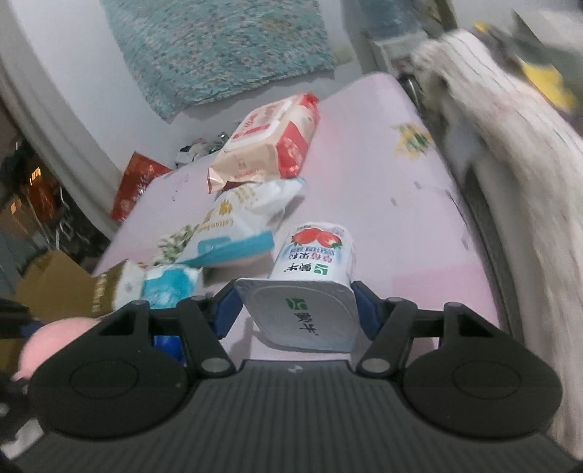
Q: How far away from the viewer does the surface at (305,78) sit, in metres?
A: 1.373 m.
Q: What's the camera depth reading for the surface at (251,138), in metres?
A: 0.280 m.
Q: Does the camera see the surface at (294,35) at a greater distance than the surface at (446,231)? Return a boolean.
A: True
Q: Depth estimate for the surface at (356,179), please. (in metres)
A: 0.228 m.
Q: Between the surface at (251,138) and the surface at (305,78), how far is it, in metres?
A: 1.301 m.
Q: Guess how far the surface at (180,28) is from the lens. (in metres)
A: 1.159 m.
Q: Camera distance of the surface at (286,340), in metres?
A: 0.130 m.
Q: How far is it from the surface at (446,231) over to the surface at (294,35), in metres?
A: 1.415 m.
